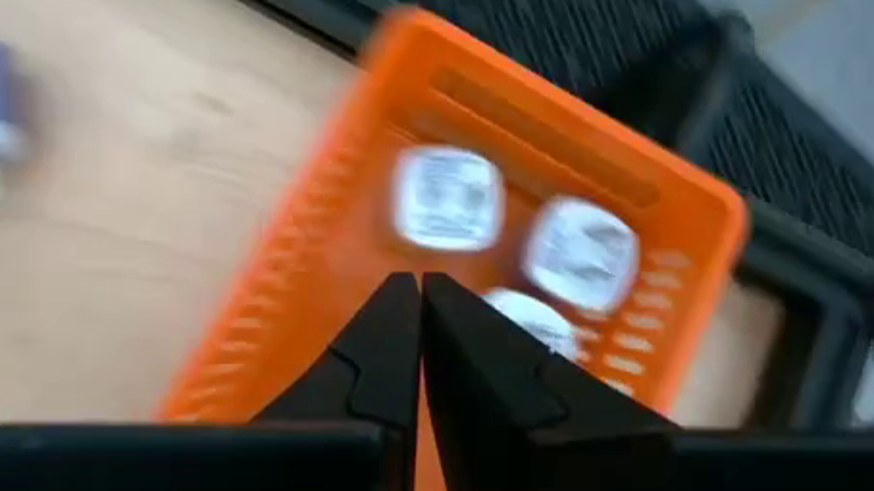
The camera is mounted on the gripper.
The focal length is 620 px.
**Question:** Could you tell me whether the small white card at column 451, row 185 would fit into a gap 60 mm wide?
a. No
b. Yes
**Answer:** b. Yes

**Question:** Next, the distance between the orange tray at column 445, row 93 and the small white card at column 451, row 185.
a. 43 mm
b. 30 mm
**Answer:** b. 30 mm

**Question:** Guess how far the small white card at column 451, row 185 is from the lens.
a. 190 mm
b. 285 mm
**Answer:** a. 190 mm

